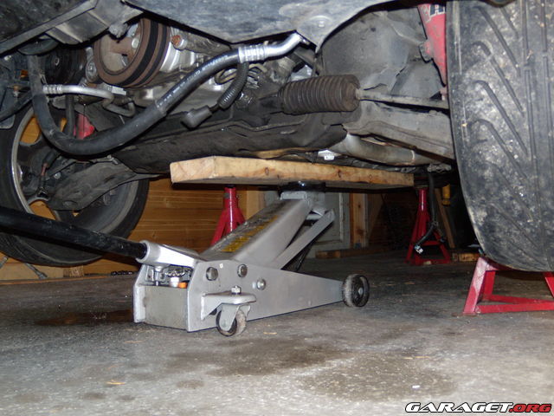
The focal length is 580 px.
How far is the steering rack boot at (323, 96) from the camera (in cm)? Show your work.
Edge pixels: (277, 96), (357, 92)
Real span ≈ 13.6 cm
Span in the image = √((357 - 277)² + (96 - 92)²) = 80 px
Distance = focal length · real span / span in the image = 580 · 13.6 / 80 = 98.6 cm
